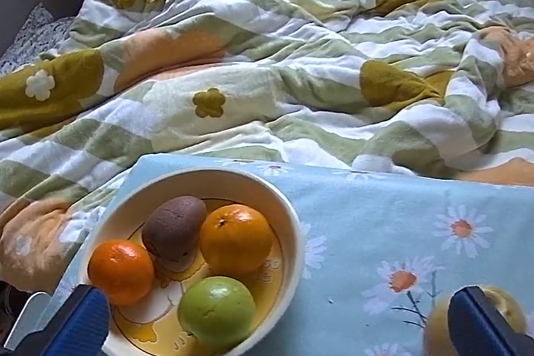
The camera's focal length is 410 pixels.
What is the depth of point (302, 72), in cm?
78.6
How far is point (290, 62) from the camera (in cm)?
83.0
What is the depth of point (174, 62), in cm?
88.3
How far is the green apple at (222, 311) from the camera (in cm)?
28.4
